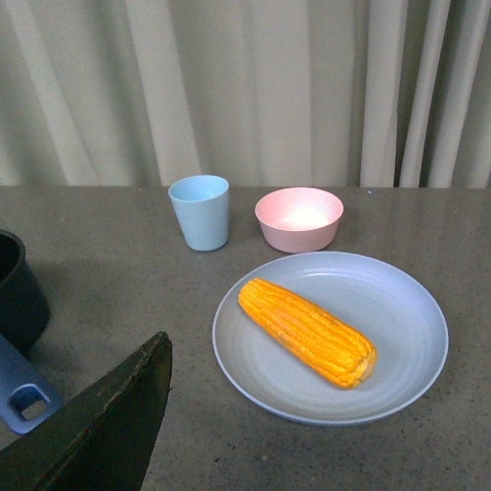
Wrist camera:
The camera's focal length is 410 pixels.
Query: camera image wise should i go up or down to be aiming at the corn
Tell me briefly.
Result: The answer is down.
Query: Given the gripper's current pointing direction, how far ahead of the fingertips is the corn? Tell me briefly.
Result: It's 187mm.
